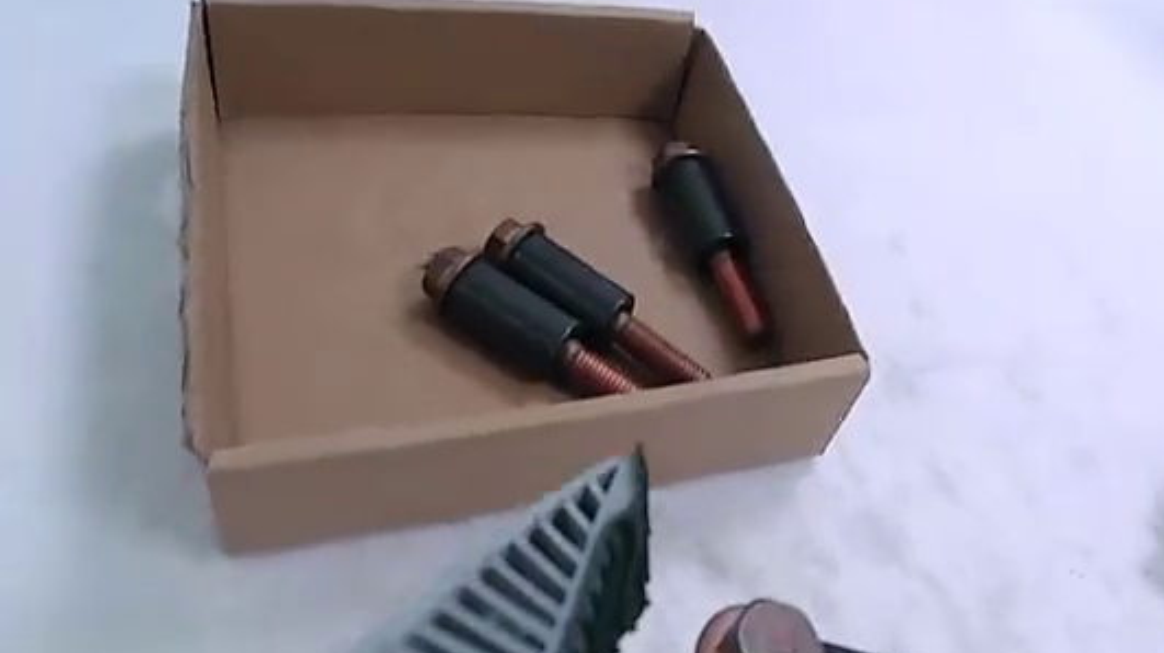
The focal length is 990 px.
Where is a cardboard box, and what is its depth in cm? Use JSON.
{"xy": [367, 132], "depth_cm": 30.2}
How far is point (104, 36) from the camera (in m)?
0.305
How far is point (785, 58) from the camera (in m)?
0.386
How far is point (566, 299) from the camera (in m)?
0.260
